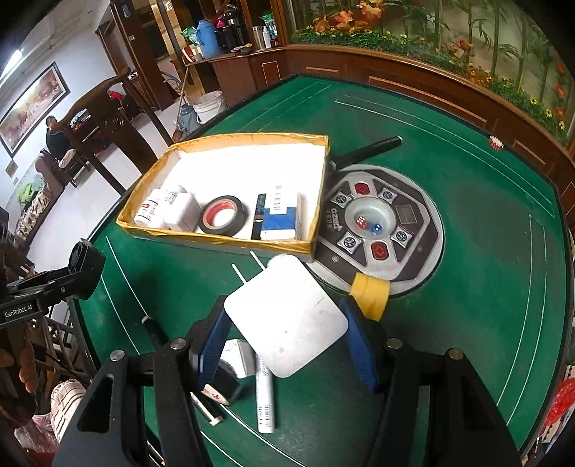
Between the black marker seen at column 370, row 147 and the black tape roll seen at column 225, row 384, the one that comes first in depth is the black tape roll.
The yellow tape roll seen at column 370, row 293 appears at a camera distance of 16.7 cm.
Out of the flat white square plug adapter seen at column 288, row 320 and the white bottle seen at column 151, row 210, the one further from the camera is the white bottle.
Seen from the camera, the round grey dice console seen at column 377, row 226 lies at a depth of 24.0 cm.
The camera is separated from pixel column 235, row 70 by 118.2 cm.
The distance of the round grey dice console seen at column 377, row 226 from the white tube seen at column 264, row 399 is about 21.5 cm.
